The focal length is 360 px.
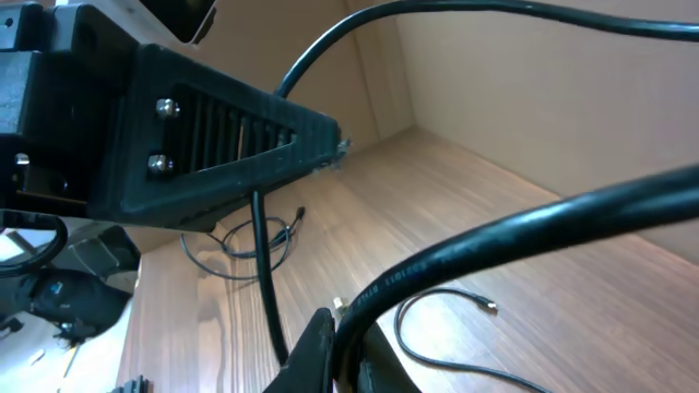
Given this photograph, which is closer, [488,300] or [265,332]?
[488,300]

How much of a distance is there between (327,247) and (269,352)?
0.219 m

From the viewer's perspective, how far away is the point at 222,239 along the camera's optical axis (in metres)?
0.809

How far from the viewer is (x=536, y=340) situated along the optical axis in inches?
16.71

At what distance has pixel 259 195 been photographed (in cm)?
13.5

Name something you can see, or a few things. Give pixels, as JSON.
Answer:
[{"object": "silver-tipped cord", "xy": [484, 301]}, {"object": "thin cable", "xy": [263, 274]}]

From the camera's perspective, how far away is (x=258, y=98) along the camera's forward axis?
0.429 feet

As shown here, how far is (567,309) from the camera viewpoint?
1.454ft

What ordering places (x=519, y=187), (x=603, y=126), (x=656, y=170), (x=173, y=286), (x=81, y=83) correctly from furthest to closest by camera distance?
1. (x=173, y=286)
2. (x=519, y=187)
3. (x=603, y=126)
4. (x=656, y=170)
5. (x=81, y=83)

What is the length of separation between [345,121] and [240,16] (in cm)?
33.6

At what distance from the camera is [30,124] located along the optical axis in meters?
0.104

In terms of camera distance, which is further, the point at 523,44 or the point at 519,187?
the point at 519,187

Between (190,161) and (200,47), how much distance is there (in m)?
0.718

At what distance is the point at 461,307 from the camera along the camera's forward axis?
49.0 cm

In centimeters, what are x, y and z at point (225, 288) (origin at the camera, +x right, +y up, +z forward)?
(-22.9, -17.7, 67.1)

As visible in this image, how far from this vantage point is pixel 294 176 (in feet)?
0.434

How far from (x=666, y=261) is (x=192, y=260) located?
2.696 ft

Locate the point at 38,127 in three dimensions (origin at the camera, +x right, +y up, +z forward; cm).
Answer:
(-9.3, 2.1, 10.6)
